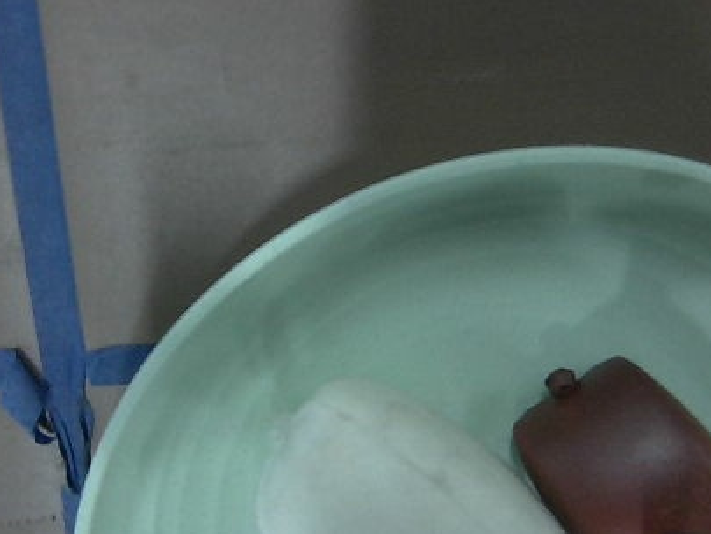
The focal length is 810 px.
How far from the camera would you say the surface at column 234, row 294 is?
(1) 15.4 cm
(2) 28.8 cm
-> 1
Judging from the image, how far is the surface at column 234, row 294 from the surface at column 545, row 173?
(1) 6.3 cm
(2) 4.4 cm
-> 1
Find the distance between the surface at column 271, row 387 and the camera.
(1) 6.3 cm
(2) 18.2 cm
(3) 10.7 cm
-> 2
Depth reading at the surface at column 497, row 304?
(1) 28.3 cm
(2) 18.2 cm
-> 2
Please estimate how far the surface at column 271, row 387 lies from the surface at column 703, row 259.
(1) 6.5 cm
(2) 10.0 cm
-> 2
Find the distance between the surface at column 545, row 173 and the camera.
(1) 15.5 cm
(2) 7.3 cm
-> 1
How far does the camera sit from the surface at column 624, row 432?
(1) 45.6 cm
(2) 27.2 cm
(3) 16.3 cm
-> 3
